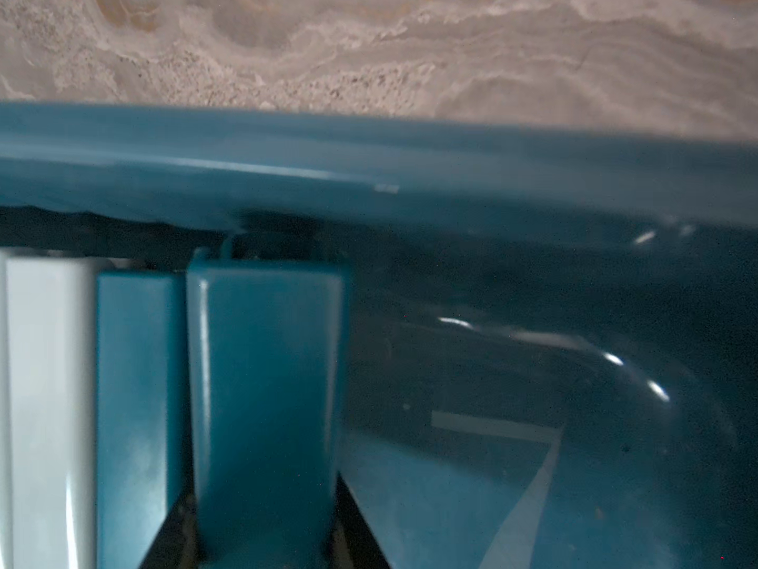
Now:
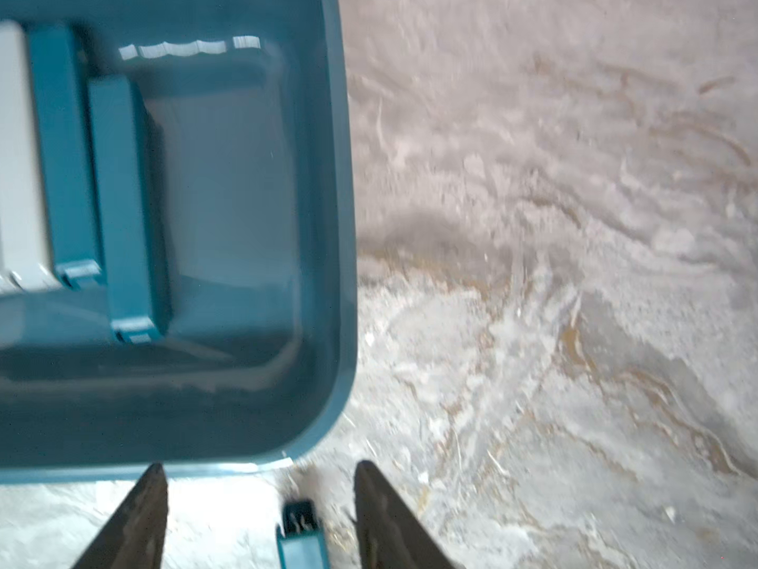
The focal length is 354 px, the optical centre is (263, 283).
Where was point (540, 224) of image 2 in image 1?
out of view
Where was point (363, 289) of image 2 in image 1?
out of view
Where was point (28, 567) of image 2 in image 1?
out of view
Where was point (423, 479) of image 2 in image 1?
out of view
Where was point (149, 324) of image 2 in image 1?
out of view
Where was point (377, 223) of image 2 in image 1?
out of view
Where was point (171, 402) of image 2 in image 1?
out of view
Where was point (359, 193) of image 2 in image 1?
out of view
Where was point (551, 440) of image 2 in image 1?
out of view
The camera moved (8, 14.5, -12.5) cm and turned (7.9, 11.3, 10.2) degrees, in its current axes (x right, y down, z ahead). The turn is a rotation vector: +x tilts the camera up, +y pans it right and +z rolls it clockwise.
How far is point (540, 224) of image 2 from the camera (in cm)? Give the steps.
Match in image 1: out of view, so can't triangulate
Estimated depth ≈ 21.6 cm
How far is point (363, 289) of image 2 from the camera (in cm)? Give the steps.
Match in image 1: out of view, so can't triangulate
Estimated depth ≈ 22.3 cm
